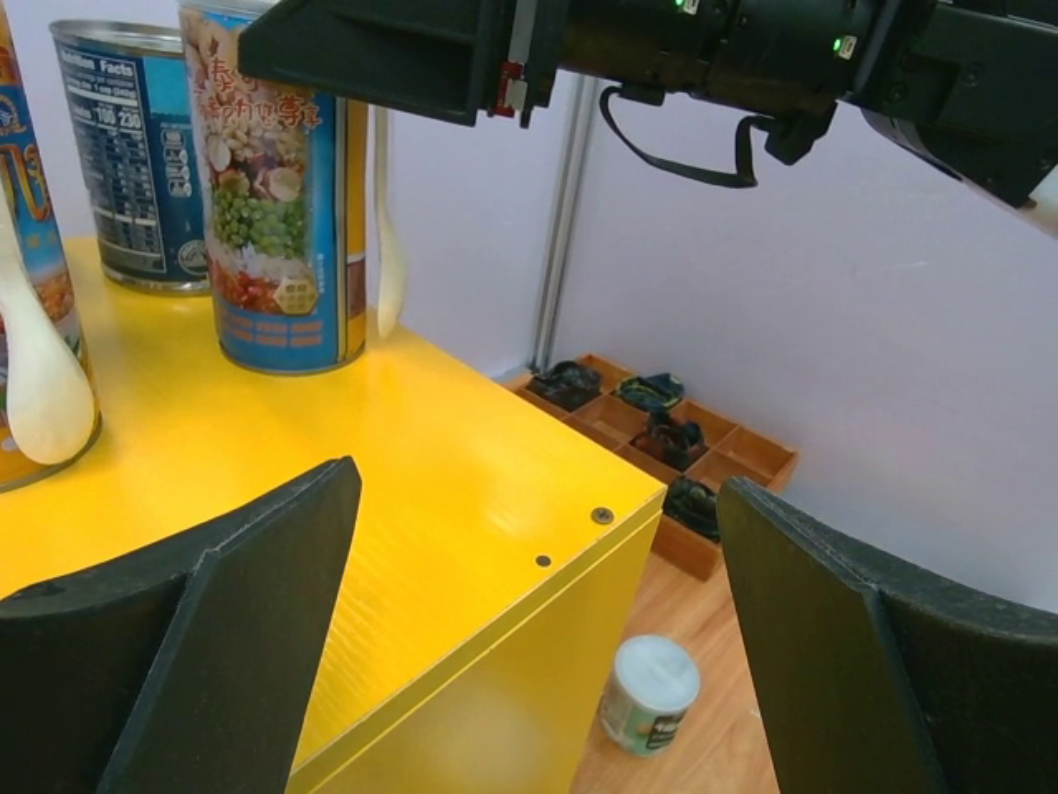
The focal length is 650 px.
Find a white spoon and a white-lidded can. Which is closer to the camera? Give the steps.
White spoon: pixel (50, 392), depth ≈ 18.5 cm
White-lidded can: pixel (655, 682), depth ≈ 49.8 cm
Depths: 18.5 < 49.8
Answer: white spoon
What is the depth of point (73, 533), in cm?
18.8
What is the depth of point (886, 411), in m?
0.773
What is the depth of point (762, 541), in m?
0.118
